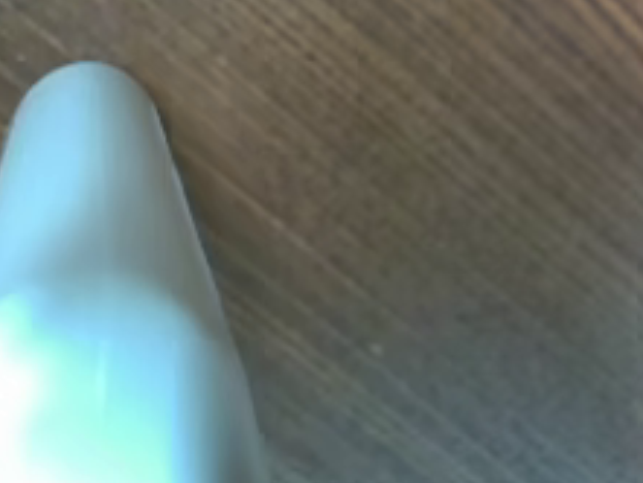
From the camera, how far is the spot at (597, 286)? A rough figure will do. Tell me briefly.
Somewhere near 17cm.
Tell me the distance from the viewpoint to the spot at (629, 315). A rough figure will do. Tell me briefly.
Roughly 17cm from the viewpoint.
Estimate depth: the spot at (458, 283). A rough figure will do. Tell me briefly.
The spot at (458, 283) sits about 17cm away.
Which is the far one, the spot at (362, 4) or the spot at (469, 359)? Tell me briefly.
The spot at (469, 359) lies farther out.
How far from the camera would you say the spot at (542, 245) is? A rough figure will do. Tell me briefly.
Roughly 17cm from the viewpoint.
What's the range from the camera to the spot at (24, 85)? A rough figure will do. Tell me briefly.
Close to 15cm.
Determine the distance from the spot at (597, 286) to the spot at (362, 4). A rough figure will do. Tell me briefly.
Roughly 6cm in a straight line.
